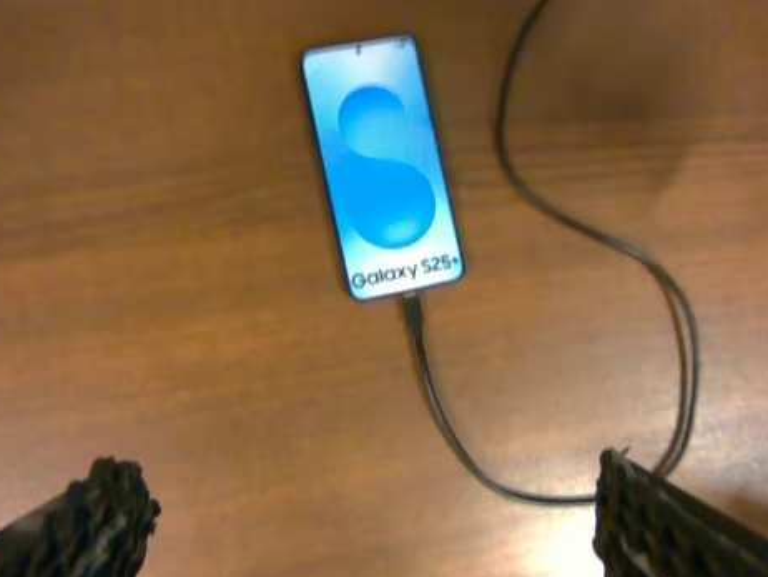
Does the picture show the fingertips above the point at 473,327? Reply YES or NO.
NO
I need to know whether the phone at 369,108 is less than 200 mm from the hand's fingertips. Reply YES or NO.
NO
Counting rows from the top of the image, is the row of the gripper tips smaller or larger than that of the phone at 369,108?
larger
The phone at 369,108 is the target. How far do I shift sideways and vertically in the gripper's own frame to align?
left by 4 mm / up by 29 mm
